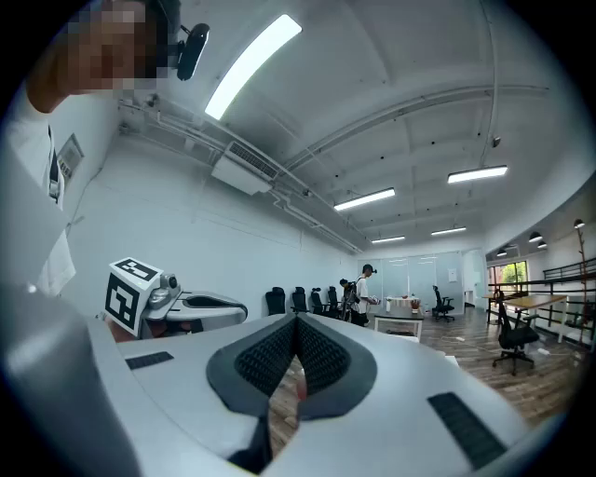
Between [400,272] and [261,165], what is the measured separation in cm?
584.0

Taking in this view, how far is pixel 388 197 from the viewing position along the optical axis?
11.393 ft

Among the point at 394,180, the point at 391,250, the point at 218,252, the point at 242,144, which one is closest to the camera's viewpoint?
the point at 242,144

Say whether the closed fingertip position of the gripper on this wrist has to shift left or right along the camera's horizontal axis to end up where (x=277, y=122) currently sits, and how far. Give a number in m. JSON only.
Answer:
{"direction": "left", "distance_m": 0.252}

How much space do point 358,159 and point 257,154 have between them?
1889 millimetres

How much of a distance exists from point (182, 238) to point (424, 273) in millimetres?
6903

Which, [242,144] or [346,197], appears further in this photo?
[346,197]

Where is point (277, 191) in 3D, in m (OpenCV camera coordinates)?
(-0.392, -0.937, 2.542)

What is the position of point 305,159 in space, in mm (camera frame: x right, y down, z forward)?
(144, -1473, 2332)

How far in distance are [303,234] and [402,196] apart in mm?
3018

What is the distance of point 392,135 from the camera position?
5.755ft

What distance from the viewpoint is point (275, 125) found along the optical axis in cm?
172.9

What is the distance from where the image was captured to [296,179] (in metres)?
2.31

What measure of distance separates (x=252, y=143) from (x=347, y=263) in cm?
524.3

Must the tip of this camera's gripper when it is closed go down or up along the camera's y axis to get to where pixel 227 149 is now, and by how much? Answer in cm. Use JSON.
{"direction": "up", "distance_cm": 129.8}

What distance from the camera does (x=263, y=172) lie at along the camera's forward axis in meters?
2.05

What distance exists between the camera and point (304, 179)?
3.12 m

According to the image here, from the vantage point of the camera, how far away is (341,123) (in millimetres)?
1613

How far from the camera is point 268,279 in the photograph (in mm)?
2828

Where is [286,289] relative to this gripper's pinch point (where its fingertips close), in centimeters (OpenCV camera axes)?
(-25.8, 104.6, 302.0)

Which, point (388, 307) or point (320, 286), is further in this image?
point (320, 286)

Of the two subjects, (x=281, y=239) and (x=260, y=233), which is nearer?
(x=260, y=233)

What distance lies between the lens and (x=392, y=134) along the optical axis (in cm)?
174.3

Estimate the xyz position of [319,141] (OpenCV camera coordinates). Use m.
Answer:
(0.340, -1.554, 1.902)

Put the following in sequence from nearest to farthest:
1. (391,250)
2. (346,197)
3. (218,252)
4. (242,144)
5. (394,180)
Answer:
(242,144) → (218,252) → (394,180) → (346,197) → (391,250)

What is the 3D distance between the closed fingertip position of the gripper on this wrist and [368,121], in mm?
2279

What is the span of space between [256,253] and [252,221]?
0.67m
